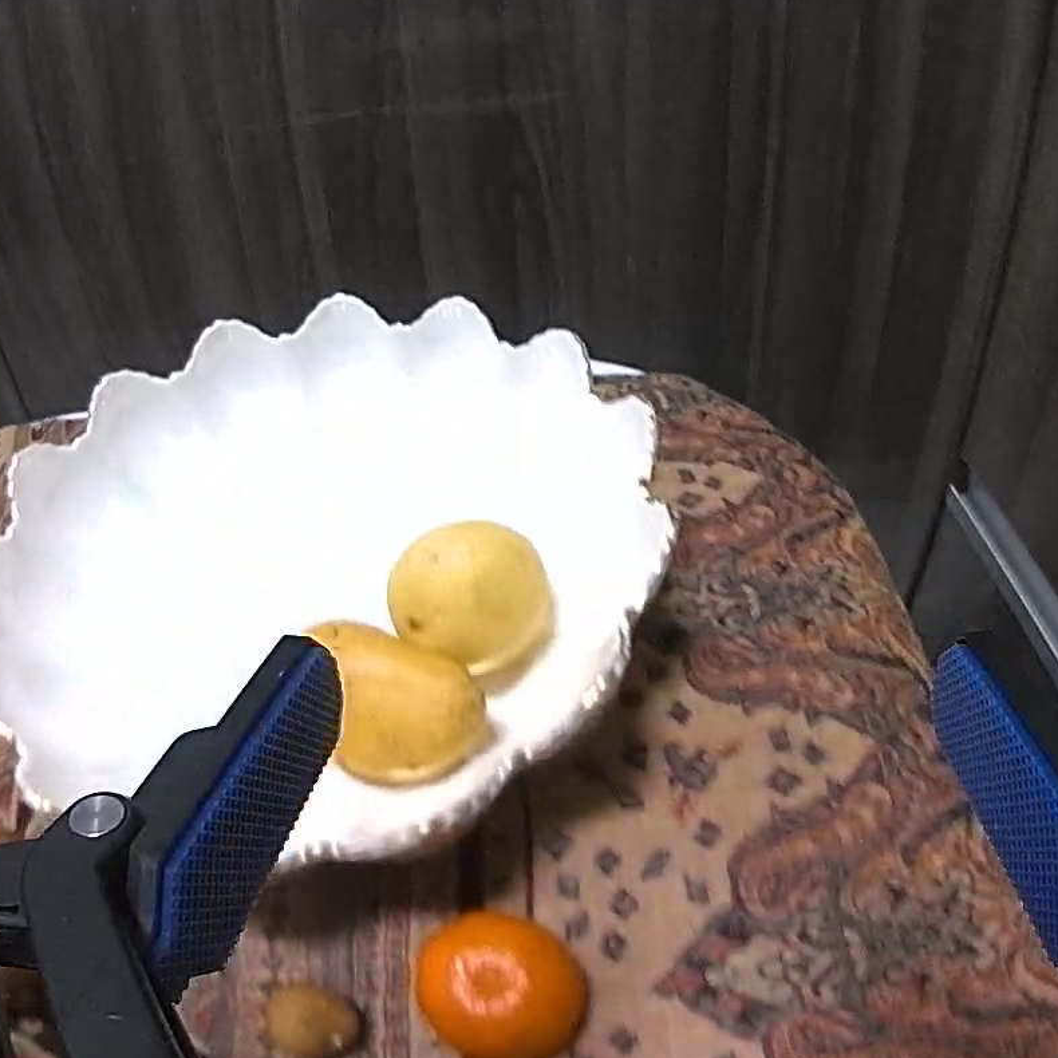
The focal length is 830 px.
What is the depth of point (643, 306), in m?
0.824
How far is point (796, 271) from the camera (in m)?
0.723
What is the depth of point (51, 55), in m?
0.561
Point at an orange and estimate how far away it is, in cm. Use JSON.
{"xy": [500, 987], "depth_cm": 17.5}
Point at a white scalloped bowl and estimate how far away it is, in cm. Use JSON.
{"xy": [182, 509], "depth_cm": 34.4}
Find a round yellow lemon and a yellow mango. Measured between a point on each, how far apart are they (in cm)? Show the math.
Round yellow lemon: pixel (470, 596), depth ≈ 26.4 cm
Yellow mango: pixel (410, 710), depth ≈ 24.1 cm
Offset across the image ≈ 3.7 cm
Depth offset = 26.4 - 24.1 = 2.3 cm
Distance = √(offset across the image² + depth offset²) = √(3.7² + 2.3²) = 4.4 cm
